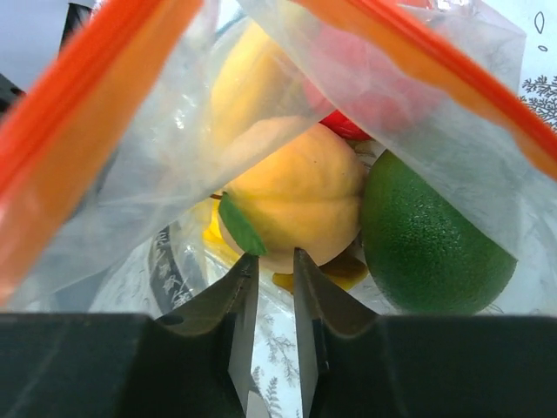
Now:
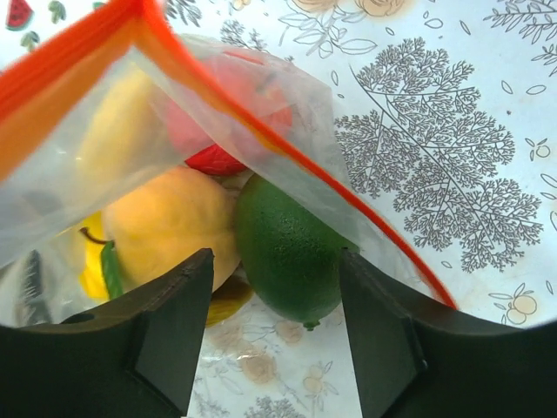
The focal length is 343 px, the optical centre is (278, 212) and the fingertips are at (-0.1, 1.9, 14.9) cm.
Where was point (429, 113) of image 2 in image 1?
out of view
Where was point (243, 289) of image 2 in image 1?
[358, 268]
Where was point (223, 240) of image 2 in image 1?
[345, 209]
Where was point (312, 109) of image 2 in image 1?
[491, 66]
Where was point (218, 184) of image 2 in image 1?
[349, 147]
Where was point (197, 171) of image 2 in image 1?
[328, 129]
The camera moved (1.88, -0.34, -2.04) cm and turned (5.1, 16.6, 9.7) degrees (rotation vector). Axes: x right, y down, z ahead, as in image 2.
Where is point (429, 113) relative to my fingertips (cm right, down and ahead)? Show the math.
Match in image 1: out of view, so can't triangulate
Depth: about 18.2 cm
Right of the camera = (x - centre x) * depth / focal length = (429 - 278) * 18.2 / 343 = 8.0 cm
Down from the camera = (y - centre y) * depth / focal length = (113 - 212) * 18.2 / 343 = -5.3 cm
Offset = (right, down, depth) - fingertips = (8.0, -5.3, 18.2) - (-0.1, 1.9, 14.9) = (8.1, -7.2, 3.3) cm
Would closing now pinch that exact spot? no
